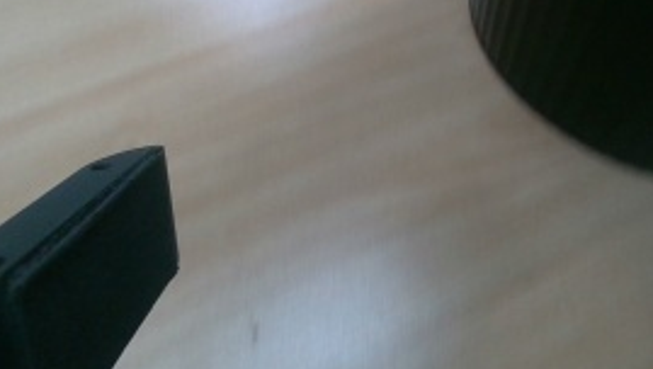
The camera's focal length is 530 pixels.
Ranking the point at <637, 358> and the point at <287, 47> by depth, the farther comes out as the point at <287, 47>.
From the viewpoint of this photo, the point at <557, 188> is 7.9 inches away.
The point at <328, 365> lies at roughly 6.9 inches from the camera.
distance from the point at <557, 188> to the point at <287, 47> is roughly 5.3 inches
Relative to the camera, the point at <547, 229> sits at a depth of 7.6 inches.
